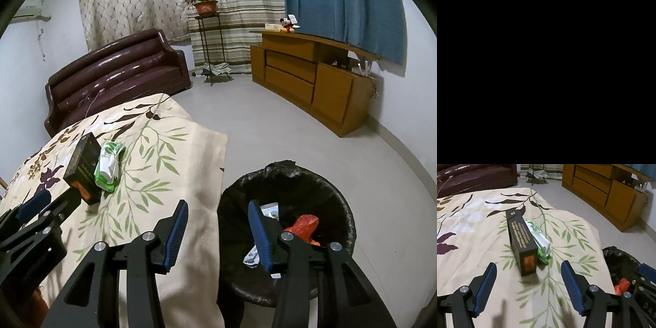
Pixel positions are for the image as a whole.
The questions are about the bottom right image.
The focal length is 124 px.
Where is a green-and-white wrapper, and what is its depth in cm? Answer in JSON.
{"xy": [540, 242], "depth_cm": 17.8}
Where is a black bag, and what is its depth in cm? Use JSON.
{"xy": [619, 259], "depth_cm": 30.9}
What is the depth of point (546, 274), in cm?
16.4
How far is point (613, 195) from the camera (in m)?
1.068
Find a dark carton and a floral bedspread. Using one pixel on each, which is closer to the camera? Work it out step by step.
Dark carton: at (522, 242), depth ≈ 14.0 cm
Floral bedspread: at (462, 243), depth ≈ 20.6 cm
Comparison: 14.0 < 20.6
Answer: dark carton
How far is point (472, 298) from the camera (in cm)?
6.8
